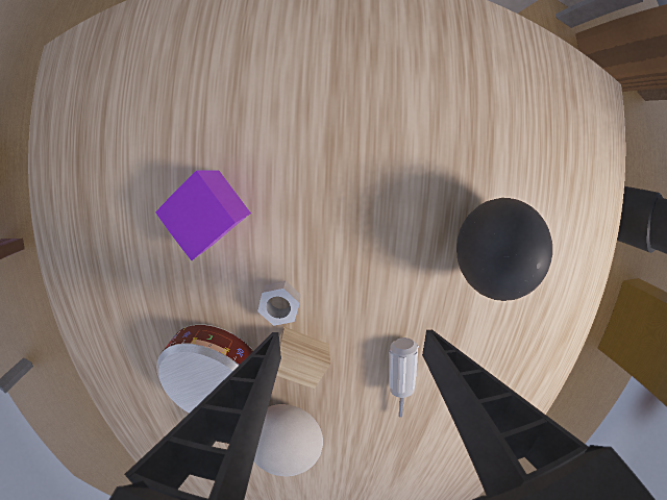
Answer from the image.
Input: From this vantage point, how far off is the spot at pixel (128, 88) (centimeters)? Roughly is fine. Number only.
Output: 13
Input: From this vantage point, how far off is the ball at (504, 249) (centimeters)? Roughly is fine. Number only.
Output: 12
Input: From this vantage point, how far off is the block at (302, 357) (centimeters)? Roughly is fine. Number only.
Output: 17
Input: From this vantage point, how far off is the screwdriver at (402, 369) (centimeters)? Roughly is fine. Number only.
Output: 18
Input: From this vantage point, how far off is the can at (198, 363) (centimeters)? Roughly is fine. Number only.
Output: 16
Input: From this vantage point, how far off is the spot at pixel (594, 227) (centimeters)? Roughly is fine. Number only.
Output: 19
